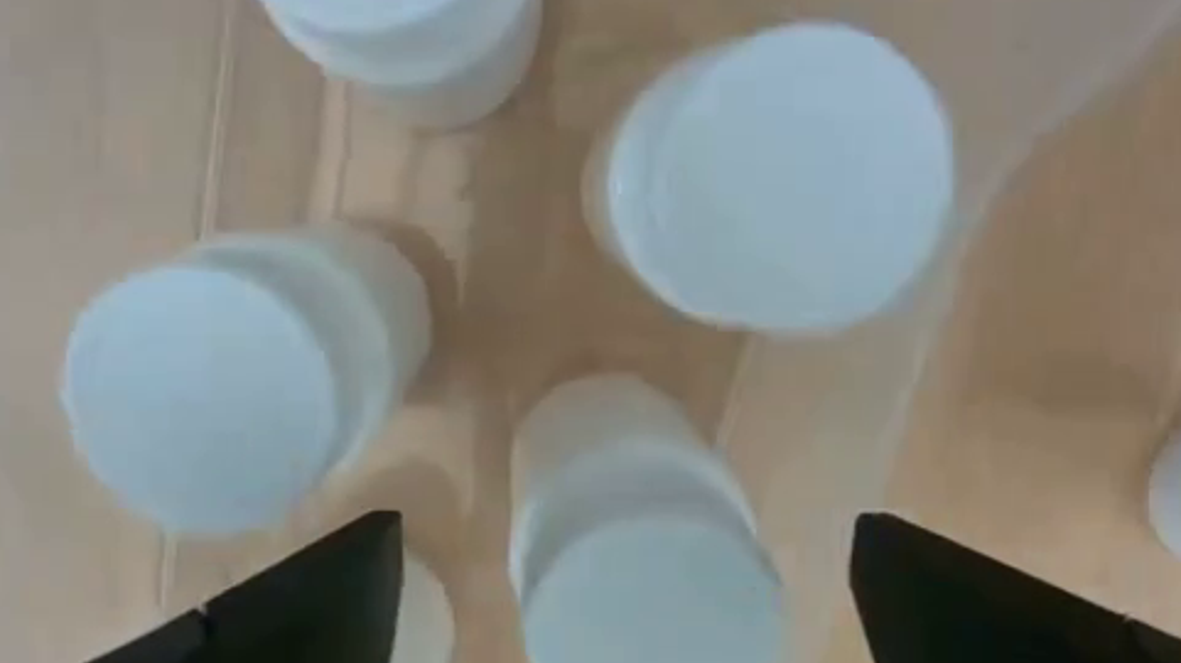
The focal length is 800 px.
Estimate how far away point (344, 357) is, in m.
0.11
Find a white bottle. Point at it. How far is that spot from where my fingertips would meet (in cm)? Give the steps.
Where the fingertips would meet: at (601, 546), depth ≈ 11.0 cm
White bottle: at (244, 354), depth ≈ 10.7 cm
Forward = object depth - fingertip depth = 10.7 - 11.0 = -0.3 cm
Right of the fingertips ≈ -4.8 cm
Down from the fingertips ≈ -2.6 cm
Distance = √(forward² + right² + down²) = √((-0.3)² + (-4.8)² + (-2.6)²) = 5.5 cm
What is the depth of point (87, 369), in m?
0.11
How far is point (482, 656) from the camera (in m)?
0.19
